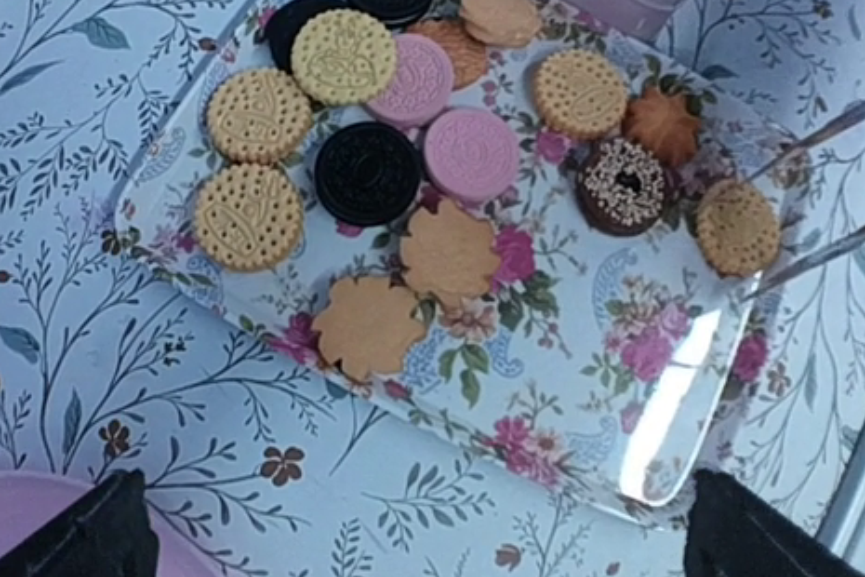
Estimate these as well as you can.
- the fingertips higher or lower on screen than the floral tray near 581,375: lower
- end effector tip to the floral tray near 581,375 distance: 188 millimetres
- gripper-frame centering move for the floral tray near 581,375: right by 72 millimetres / down by 98 millimetres
